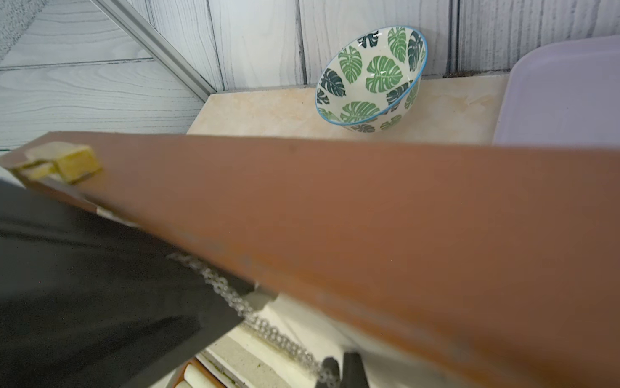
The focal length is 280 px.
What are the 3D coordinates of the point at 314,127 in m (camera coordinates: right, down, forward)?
(0.008, -0.083, 0.382)

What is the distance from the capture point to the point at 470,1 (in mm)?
251

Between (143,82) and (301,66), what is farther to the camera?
(143,82)

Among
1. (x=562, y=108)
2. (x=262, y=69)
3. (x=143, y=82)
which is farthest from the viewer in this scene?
(x=143, y=82)

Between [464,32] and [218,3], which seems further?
[218,3]

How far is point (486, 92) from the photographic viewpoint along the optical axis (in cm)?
26.8

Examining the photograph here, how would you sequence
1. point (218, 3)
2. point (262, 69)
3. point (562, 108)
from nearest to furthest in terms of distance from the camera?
point (562, 108)
point (218, 3)
point (262, 69)

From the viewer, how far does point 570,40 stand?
0.761ft

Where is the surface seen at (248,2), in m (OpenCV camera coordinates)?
(-0.076, -0.227, 0.374)

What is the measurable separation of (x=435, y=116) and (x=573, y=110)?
4.43 inches

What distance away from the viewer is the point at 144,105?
0.54m

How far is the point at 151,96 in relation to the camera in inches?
21.44

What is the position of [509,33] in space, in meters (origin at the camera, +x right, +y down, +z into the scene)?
(0.189, -0.140, 0.253)

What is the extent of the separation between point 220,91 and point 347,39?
312 millimetres

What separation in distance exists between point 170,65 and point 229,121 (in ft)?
0.49

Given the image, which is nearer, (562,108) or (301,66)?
(562,108)

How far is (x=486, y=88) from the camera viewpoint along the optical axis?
0.882 ft

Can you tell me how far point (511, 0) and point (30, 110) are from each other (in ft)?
2.07

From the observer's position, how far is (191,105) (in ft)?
1.93

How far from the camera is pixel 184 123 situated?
586mm

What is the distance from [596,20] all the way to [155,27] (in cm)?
58.9

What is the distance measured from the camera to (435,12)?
27.2cm

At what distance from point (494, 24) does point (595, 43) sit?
81mm
